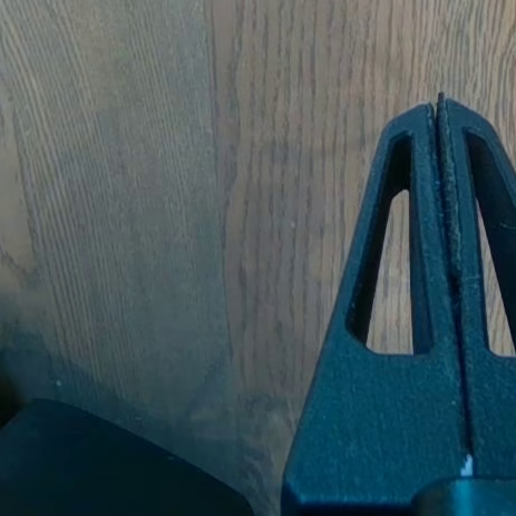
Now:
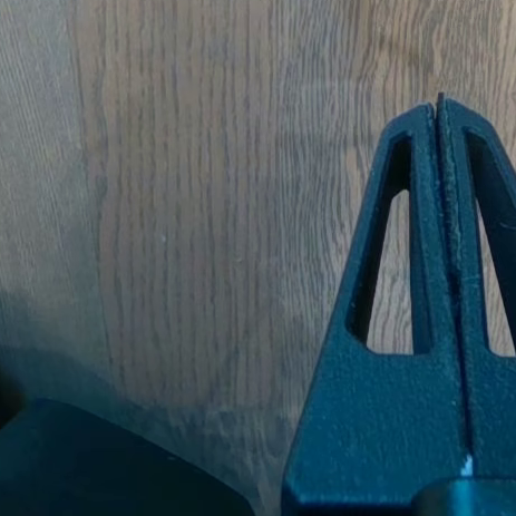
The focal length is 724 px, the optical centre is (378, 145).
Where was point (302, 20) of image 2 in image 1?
out of view
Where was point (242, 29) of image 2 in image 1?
[385, 6]
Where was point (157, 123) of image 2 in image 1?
[293, 105]
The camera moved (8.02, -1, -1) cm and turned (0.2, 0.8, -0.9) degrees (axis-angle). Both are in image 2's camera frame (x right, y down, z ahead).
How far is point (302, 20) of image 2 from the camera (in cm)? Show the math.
Same point in image 1: out of view, so can't triangulate
Depth ≈ 42.4 cm
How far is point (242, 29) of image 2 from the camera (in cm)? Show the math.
Same point in image 1: (385, 6)
Lens distortion: small
With the camera's turn undone = (385, 6) rotated by (-0.2, -0.8, 0.9) degrees = (377, 9)
Parallax in x = 377 − 242 = 135 px
Pixels from centre = 377 − 378 = -1 px
Depth = (focal length × move right − pixels from centre × move ahead) ÷ parallax = (724 × 8.02 − (-1) × (-1)) ÷ 135 = (5806.48 − 1) ÷ 135 = 5805.48 ÷ 135 = 43.0 cm
